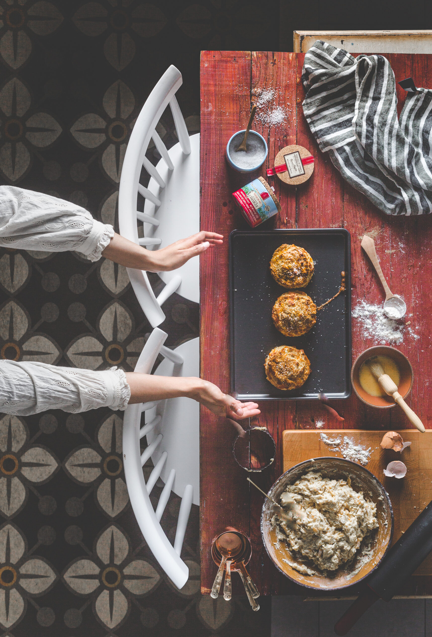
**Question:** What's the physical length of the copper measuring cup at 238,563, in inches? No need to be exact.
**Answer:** 7 inches

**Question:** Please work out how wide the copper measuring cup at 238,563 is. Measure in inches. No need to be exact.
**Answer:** 3 inches

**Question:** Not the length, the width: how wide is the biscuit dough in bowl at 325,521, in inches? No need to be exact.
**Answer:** 8 inches

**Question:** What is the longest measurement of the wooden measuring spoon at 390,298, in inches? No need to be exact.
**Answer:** 8 inches

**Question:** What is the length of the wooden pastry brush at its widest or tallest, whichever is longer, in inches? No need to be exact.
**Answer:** 7 inches

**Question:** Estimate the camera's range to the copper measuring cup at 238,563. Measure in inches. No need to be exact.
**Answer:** 41 inches

